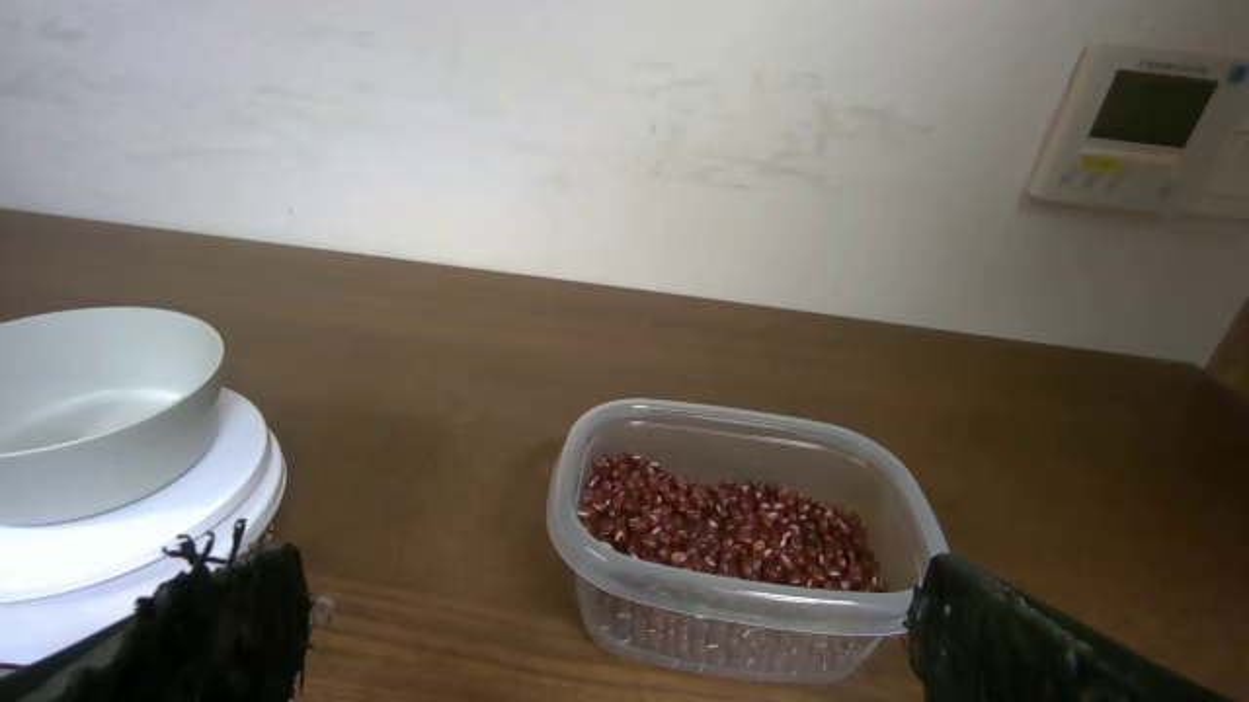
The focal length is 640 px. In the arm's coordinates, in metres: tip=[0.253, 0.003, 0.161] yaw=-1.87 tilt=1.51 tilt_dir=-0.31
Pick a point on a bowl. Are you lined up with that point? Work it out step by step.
Bowl: pixel (110, 369)
Going straight down, the gripper lands: below the picture
Error right in the picture ~ -0.251 m
Error up in the picture ~ 0.210 m
Picture right, in the arm's axes = (cos(yaw), sin(yaw)) = (cos(-1.87), sin(-1.87)) = (-0.295, -0.956)
Picture up, in the arm's axes = (-sin(yaw), cos(yaw)) = (0.956, -0.295)
Move = error right * picture right + error up * picture up = -0.251 * (-0.295, -0.956) + 0.210 * (0.956, -0.295) = (0.275, 0.178) m
Target = tip + move = (0.253, 0.003) + (0.275, 0.178) = (0.528, 0.181) m
Length of the move = sqrt(0.275**2 + 0.178**2) = 0.328 m
Lined up (within 0.02 m)? 0.328 >= 0.02, so no
